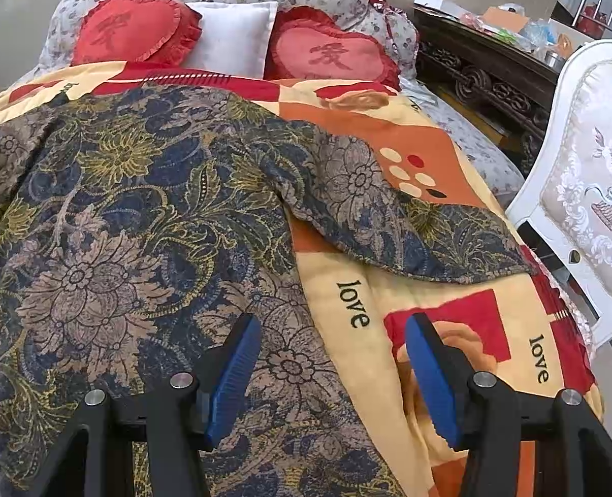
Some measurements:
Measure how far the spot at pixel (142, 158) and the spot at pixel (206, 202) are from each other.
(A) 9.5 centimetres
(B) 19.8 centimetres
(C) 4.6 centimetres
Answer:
A
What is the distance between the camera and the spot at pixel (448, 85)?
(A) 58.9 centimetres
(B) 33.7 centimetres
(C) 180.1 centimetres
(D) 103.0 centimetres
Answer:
D
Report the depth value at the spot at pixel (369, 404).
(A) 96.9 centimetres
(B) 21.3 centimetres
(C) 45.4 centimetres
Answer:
B
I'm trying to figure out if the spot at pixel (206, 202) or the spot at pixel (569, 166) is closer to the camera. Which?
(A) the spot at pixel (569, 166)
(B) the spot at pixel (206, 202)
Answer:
B
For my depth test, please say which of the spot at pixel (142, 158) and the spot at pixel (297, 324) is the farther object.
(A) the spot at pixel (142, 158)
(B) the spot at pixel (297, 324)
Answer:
A
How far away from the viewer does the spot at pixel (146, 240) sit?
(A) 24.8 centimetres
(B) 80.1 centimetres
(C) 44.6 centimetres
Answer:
A
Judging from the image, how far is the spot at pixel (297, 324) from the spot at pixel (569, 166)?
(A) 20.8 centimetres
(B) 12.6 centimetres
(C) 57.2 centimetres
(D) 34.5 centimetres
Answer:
C
